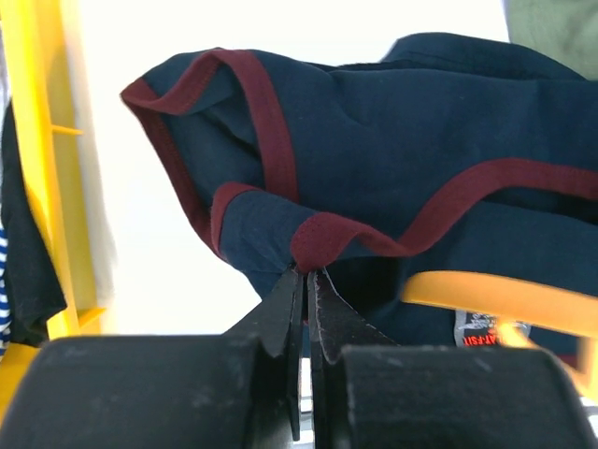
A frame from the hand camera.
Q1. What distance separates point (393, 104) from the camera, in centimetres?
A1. 20.2

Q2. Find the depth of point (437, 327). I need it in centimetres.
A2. 20.0

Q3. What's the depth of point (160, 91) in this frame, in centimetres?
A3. 21.9

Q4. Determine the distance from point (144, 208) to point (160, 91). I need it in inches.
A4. 3.4

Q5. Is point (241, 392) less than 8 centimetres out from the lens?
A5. yes

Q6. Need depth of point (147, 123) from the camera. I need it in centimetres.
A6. 23.5

